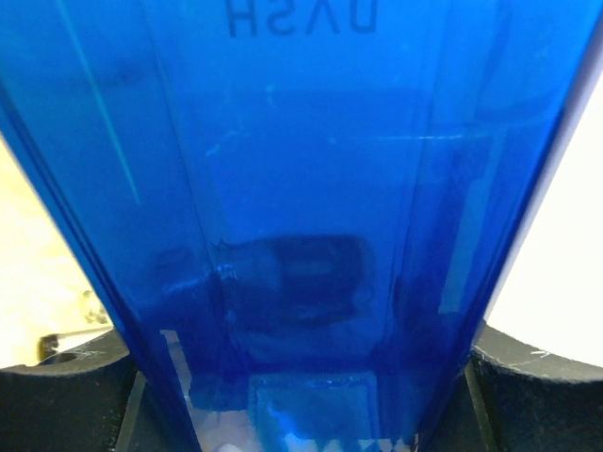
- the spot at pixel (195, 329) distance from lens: 3 in.
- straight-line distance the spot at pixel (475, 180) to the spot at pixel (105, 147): 2 in.
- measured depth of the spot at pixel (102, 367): 3 in.
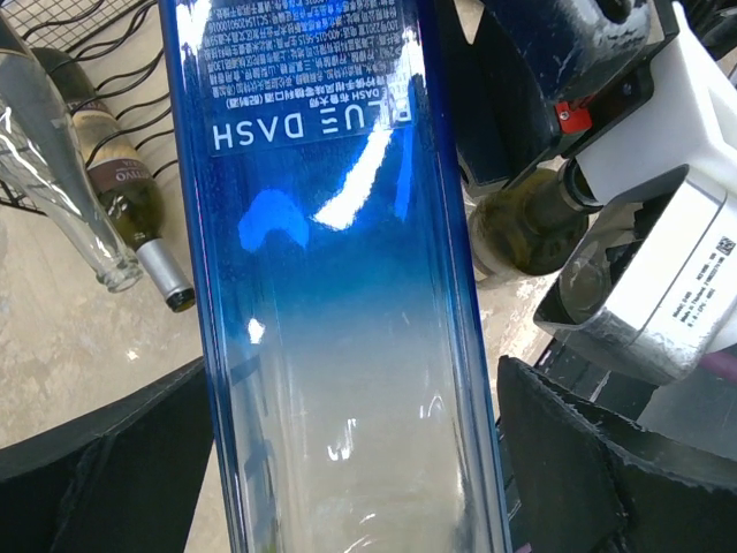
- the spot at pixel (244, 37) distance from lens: 4 in.
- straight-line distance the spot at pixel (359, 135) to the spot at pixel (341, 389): 2 in.
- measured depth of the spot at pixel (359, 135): 4 in.
